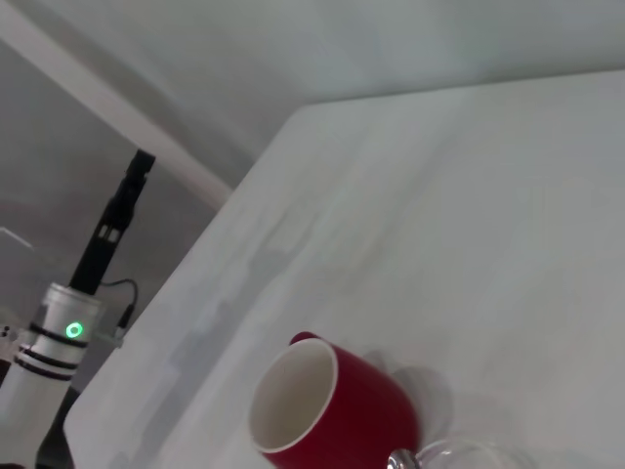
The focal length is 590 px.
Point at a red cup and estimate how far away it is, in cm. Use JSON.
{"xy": [333, 411], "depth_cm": 33.2}
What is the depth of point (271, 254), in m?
0.672
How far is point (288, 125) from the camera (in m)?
0.878
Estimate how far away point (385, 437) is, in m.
0.354
